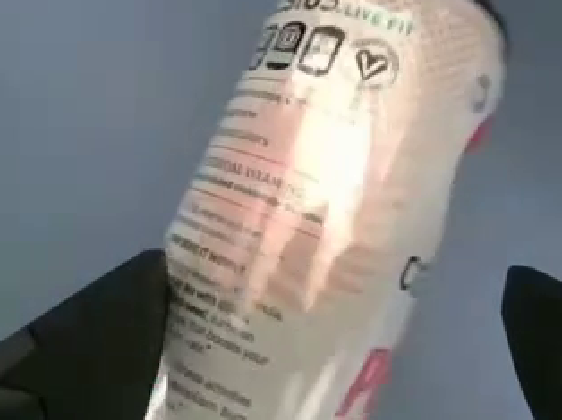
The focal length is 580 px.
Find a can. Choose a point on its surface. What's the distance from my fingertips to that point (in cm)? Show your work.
Where the fingertips would meet: at (339, 294), depth ≈ 10.9 cm
Can: at (303, 235), depth ≈ 9.9 cm
Ahead = object depth - fingertip depth = 9.9 - 10.9 = -1.0 cm
Right of the fingertips ≈ -0.7 cm
Down from the fingertips ≈ -1.2 cm
Straight-line distance = √(ahead² + right² + down²) = √((-1.0)² + (-0.7)² + (-1.2)²) = 1.7 cm
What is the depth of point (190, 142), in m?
0.153
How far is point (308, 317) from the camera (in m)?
0.099
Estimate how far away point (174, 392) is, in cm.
10.0
